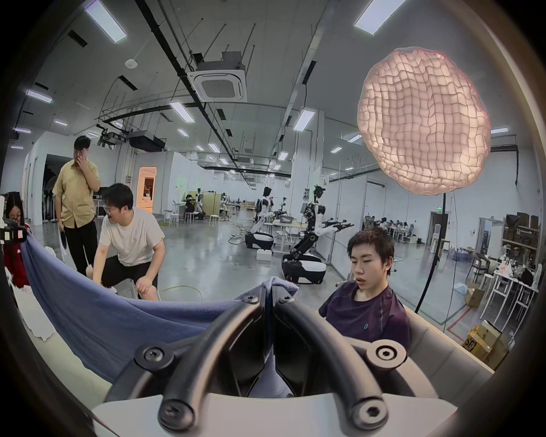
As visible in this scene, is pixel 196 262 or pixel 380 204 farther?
pixel 380 204

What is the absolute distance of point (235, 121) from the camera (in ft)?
19.410

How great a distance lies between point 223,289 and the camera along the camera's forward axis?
1994 mm

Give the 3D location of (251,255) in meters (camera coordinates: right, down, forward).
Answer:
(-0.471, 0.801, 3.438)

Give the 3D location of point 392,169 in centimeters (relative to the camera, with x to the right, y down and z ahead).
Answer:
(73.0, -29.9, 78.2)

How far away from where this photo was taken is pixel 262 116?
18.400ft

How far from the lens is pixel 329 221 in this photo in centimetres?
264.5

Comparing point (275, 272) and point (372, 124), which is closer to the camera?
point (372, 124)

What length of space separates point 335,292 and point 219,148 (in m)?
7.685

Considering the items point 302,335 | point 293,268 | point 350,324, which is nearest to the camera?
point 302,335

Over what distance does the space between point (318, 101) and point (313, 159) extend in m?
2.141

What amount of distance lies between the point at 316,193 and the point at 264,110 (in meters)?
4.804

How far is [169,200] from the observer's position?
224.13 inches

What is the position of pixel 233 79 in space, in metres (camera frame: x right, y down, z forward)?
(-0.680, -2.395, 2.043)

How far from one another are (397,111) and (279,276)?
2.578 m

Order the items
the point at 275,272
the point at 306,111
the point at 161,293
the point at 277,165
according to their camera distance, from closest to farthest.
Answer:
the point at 161,293, the point at 275,272, the point at 306,111, the point at 277,165

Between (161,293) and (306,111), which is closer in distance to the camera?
(161,293)

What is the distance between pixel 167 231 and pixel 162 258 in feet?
13.740

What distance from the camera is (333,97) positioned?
13.108 ft

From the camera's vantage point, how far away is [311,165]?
563.0cm

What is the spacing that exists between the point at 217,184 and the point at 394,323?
24.289 feet

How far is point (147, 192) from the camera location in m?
5.696

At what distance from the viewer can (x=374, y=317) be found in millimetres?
463
